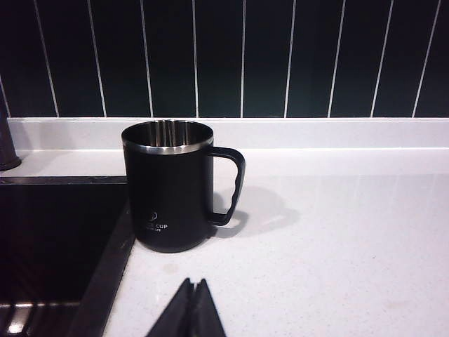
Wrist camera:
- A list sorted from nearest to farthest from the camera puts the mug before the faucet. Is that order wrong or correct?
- correct
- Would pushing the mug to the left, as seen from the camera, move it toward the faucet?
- yes
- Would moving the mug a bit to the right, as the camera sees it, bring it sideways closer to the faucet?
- no
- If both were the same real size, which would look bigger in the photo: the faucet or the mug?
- the mug
